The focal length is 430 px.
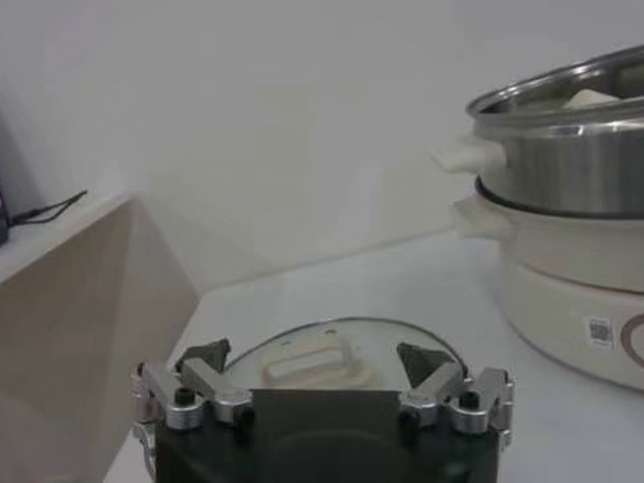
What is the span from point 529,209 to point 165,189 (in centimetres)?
55.1

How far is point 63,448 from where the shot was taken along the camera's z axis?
890 millimetres

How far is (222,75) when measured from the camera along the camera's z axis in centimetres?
63.0

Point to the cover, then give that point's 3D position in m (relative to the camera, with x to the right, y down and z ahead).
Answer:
(310,361), at (-0.011, 0.106, 0.381)

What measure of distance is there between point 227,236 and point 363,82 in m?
0.324

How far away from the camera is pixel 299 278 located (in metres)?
0.676

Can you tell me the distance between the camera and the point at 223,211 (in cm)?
70.2

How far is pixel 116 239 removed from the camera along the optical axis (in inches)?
28.48

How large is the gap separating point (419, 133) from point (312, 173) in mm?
170

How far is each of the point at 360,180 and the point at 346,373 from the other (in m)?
0.363

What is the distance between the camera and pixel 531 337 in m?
0.392

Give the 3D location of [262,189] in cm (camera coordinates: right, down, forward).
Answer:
(-9.5, -8.3, 68.7)

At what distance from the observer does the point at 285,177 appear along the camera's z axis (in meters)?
0.679

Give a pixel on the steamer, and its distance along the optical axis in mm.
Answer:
(611, 171), 269 mm

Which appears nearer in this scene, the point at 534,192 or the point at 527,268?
the point at 534,192

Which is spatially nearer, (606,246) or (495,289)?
(606,246)

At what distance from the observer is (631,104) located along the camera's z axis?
0.816 feet

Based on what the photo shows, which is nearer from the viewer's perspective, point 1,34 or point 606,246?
point 606,246

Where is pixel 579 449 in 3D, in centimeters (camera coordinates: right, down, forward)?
(17.8, 14.4, 30.6)
